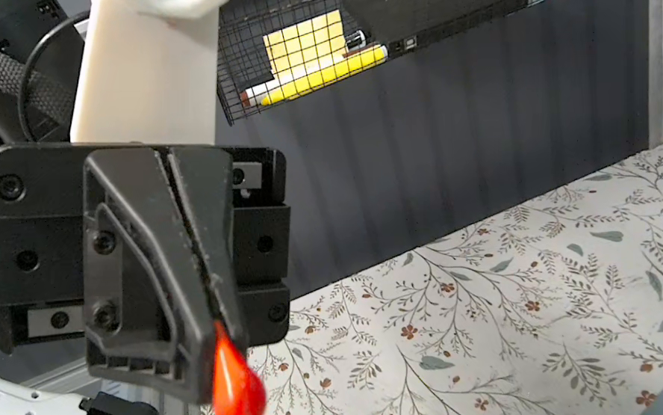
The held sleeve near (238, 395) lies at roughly 9 cm from the camera.
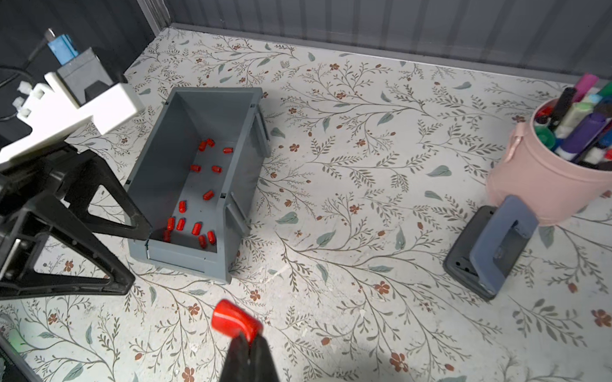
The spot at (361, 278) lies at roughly 40 cm from the camera.
